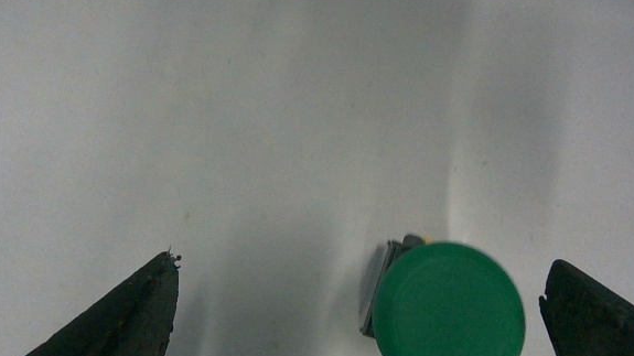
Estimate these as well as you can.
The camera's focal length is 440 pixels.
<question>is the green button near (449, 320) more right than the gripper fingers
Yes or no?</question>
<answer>yes</answer>
